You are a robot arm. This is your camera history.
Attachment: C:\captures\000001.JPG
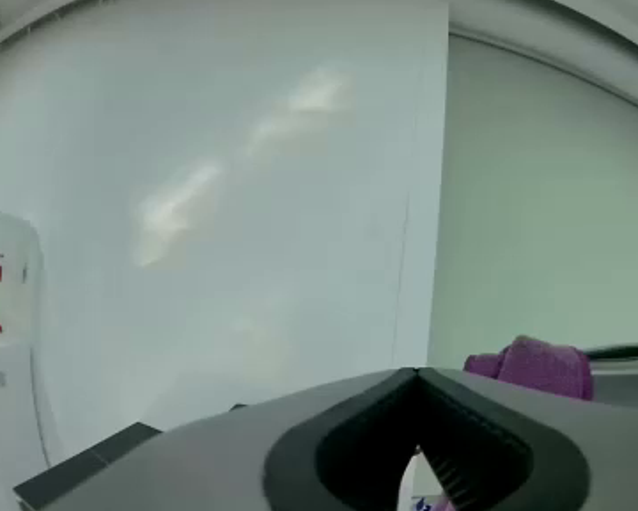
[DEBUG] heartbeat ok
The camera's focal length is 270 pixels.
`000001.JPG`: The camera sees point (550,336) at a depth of 75.8 cm.
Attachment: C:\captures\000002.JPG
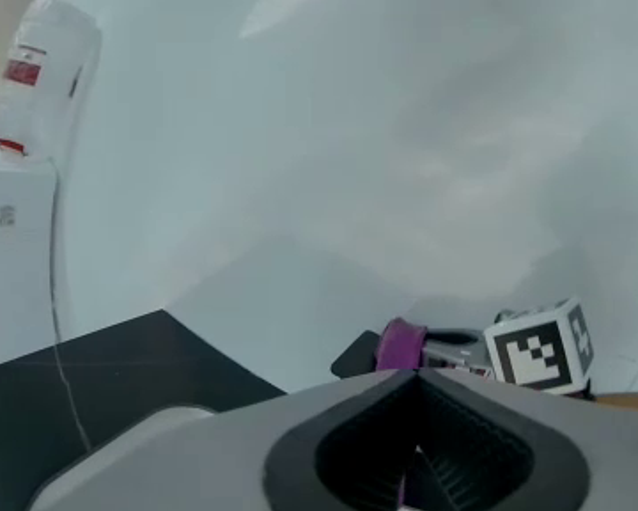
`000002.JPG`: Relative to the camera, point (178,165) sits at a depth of 48.3 cm.
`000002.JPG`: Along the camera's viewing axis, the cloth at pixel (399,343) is 27.0 cm out.
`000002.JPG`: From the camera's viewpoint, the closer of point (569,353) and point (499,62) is point (569,353).
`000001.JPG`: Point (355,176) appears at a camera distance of 78.6 cm.
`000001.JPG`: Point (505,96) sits 87.7 cm from the camera.
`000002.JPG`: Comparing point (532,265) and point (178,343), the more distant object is point (178,343).
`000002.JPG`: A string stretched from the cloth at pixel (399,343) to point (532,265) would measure 19.5 cm.
